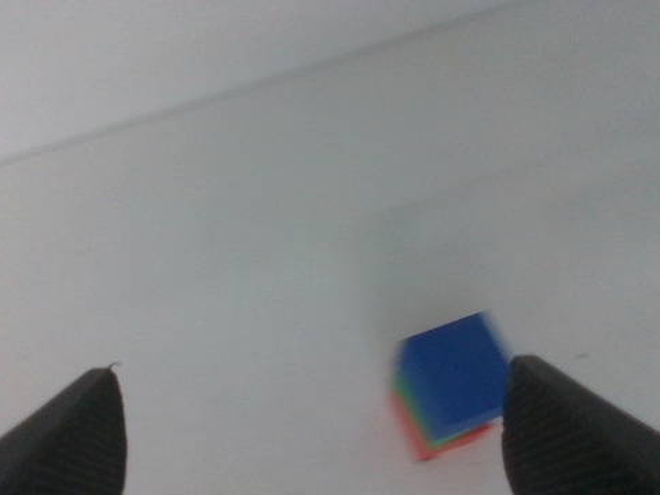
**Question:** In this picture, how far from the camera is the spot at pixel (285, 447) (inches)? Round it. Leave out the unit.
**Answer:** 18

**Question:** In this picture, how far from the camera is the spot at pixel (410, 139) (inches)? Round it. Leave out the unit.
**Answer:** 23

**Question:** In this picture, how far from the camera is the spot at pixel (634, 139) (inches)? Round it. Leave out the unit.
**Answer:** 23

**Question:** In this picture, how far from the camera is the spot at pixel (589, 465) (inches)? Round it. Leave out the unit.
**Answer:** 4

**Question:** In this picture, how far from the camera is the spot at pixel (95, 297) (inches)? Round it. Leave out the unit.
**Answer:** 20

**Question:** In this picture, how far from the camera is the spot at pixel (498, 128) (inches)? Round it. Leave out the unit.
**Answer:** 23

